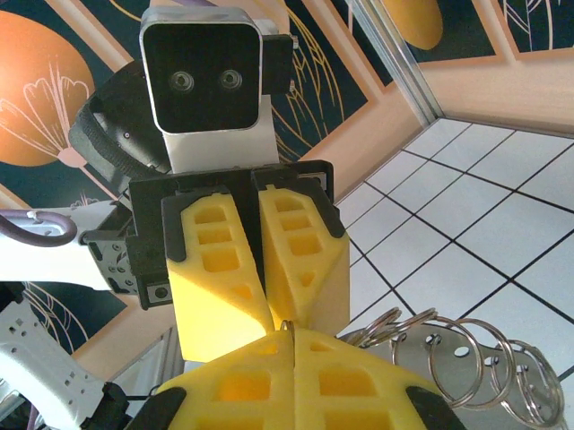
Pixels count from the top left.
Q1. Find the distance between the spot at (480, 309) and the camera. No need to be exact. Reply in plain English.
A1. The spot at (480, 309) lies at roughly 368 millimeters from the camera.

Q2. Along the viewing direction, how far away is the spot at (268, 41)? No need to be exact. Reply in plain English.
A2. Measured from the camera, the spot at (268, 41) is 134 millimeters away.

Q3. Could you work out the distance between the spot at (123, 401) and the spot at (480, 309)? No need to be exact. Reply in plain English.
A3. The actual distance between the spot at (123, 401) and the spot at (480, 309) is close to 509 millimeters.

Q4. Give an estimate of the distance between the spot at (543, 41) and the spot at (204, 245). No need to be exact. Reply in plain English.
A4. The actual distance between the spot at (543, 41) and the spot at (204, 245) is close to 503 millimeters.

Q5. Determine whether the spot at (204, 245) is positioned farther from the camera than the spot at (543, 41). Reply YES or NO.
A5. NO

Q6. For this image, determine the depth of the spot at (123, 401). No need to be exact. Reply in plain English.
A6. Seen from the camera, the spot at (123, 401) lies at a depth of 528 millimeters.

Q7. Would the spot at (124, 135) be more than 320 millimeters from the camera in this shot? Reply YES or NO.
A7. NO

